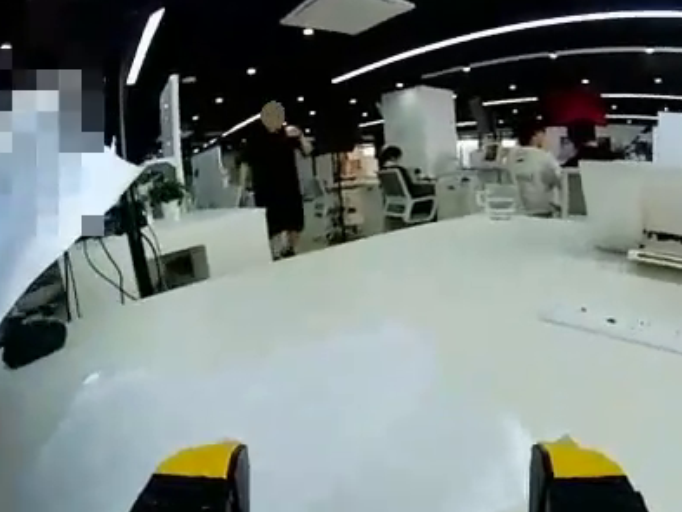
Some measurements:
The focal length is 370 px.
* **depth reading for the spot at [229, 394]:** 8.8 inches
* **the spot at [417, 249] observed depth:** 23.4 inches
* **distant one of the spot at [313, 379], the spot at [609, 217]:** The spot at [609, 217]
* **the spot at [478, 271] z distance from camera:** 17.0 inches
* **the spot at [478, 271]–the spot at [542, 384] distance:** 10.1 inches
